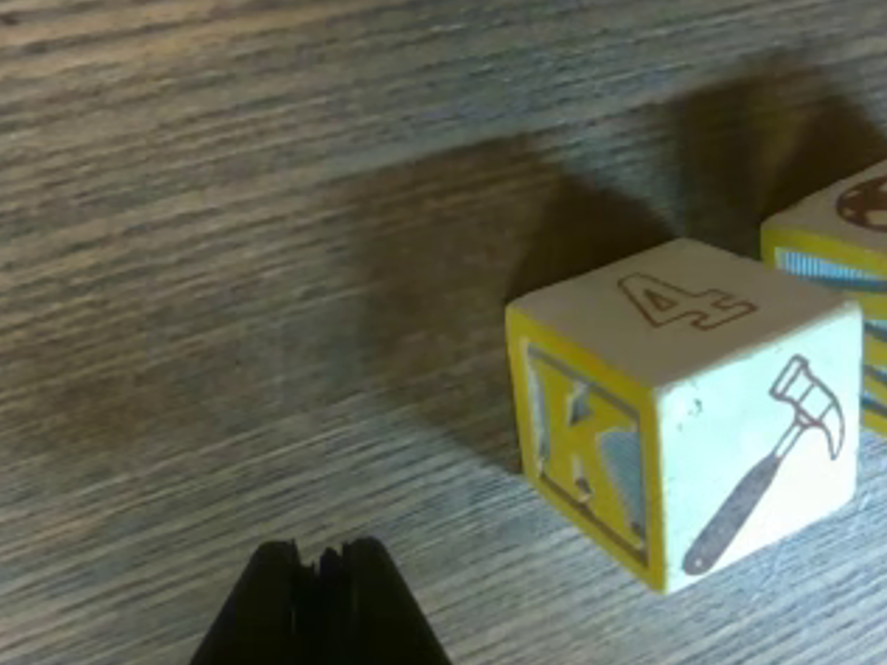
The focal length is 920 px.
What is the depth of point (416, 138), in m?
0.110
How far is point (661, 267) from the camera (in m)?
0.121
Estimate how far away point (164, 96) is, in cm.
9.7
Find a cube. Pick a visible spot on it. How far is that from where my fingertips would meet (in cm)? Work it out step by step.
Where the fingertips would meet: pixel (317, 587), depth ≈ 9.5 cm
Cube: pixel (683, 352), depth ≈ 10.2 cm
Forward = object depth - fingertip depth = 10.2 - 9.5 = 0.7 cm
Right of the fingertips ≈ 4.1 cm
Down from the fingertips ≈ -2.4 cm
Total distance = sqrt(forward^2 + right^2 + down^2) = sqrt(0.7^2 + 4.1^2 + (-2.4)^2) = 4.8 cm
